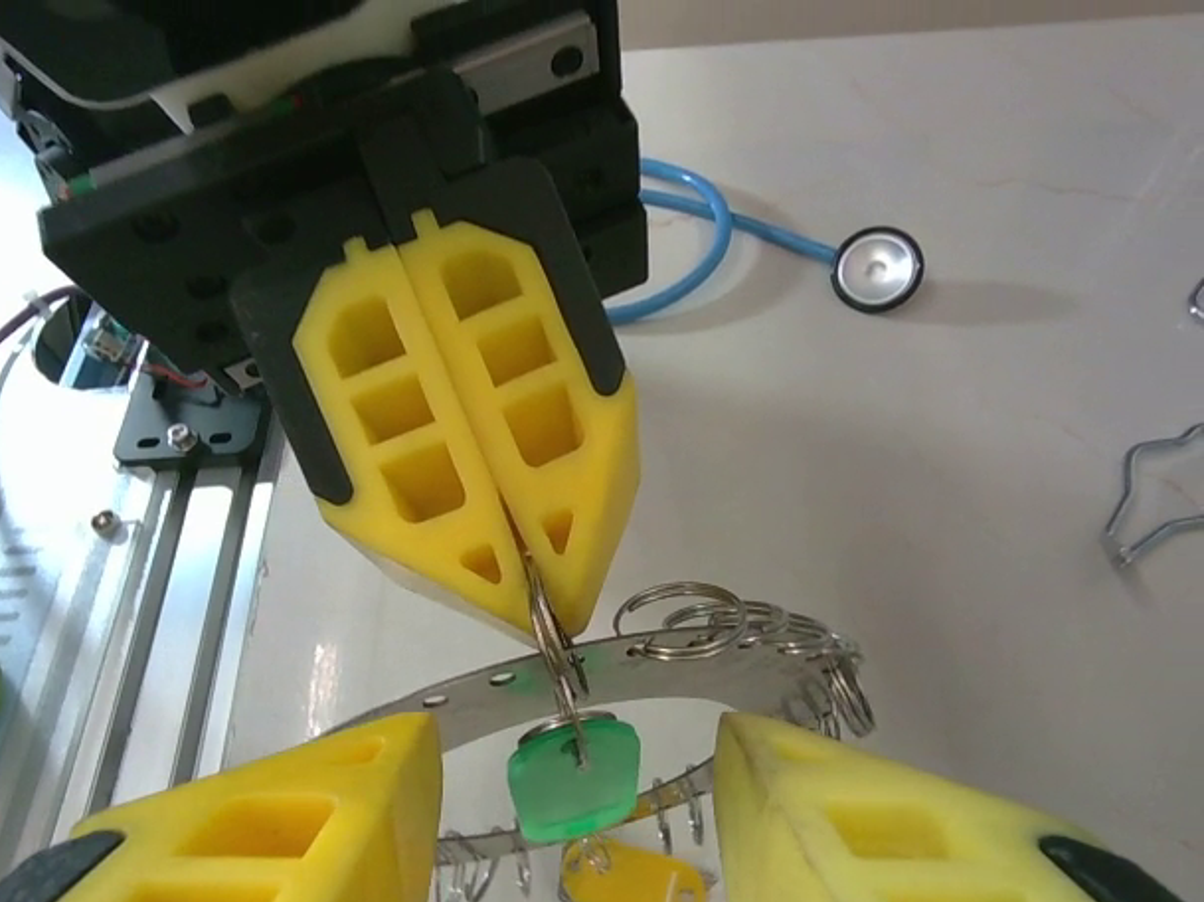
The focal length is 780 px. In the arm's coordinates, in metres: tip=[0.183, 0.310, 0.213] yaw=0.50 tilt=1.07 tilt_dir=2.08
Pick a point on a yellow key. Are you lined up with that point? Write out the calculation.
Yellow key: at (613, 879)
Going straight down, the gripper lands at: (580, 795)
Gap right in the picture ≈ 0.009 m
Gap up in the picture ≈ 0.011 m (measured in the arm's xy plane; from this camera angle, the point appears below the landing spot)
Picture right, in the arm's axes = (cos(yaw), sin(yaw)) = (cos(0.50), sin(0.50)) = (0.878, 0.479)
Picture up, in the arm's axes = (-sin(yaw), cos(yaw)) = (-0.479, 0.878)
Move = gap right × picture right + gap up × picture up = 0.009 × (0.878, 0.479) + 0.011 × (-0.479, 0.878) = (0.003, 0.014) m
Target = tip + move = (0.183, 0.310) + (0.003, 0.014) = (0.186, 0.324) m
Distance to move = √(0.003² + 0.014²) = 0.014 m
Lined up (within 0.02 m)? 0.014 < 0.02, so yes
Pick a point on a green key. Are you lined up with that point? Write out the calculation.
Green key: at (564, 802)
Going straight down, the gripper lands at: (580, 795)
Gap right in the picture ≈ -0.002 m
Gap up in the picture ≈ 0.000 m
Picture right, in the arm's axes = (cos(yaw), sin(yaw)) = (cos(0.50), sin(0.50)) = (0.878, 0.479)
Picture up, in the arm's axes = (-sin(yaw), cos(yaw)) = (-0.479, 0.878)
Move = gap right × picture right + gap up × picture up = -0.002 × (0.878, 0.479) + 0.000 × (-0.479, 0.878) = (-0.002, -0.001) m
Target = tip + move = (0.183, 0.310) + (-0.002, -0.001) = (0.181, 0.309) m
Distance to move = √((-0.002)² + (-0.001)²) = 0.002 m
Lined up (within 0.02 m)? 0.002 < 0.02, so yes
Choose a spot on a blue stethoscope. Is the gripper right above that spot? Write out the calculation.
Blue stethoscope: at (876, 266)
Going straight down, the gripper lands at: (580, 795)
Gap right in the picture ≈ 0.154 m
Gap up in the picture ≈ 0.296 m
Picture right, in the arm's axes = (cos(yaw), sin(yaw)) = (cos(0.50), sin(0.50)) = (0.878, 0.479)
Picture up, in the arm's axes = (-sin(yaw), cos(yaw)) = (-0.479, 0.878)
Move = gap right × picture right + gap up × picture up = 0.154 × (0.878, 0.479) + 0.296 × (-0.479, 0.878) = (-0.007, 0.334) m
Target = tip + move = (0.183, 0.310) + (-0.007, 0.334) = (0.176, 0.644) m
Distance to move = √((-0.007)² + 0.334²) = 0.334 m
Lined up (within 0.02 m)? 0.334 ≥ 0.02, so no
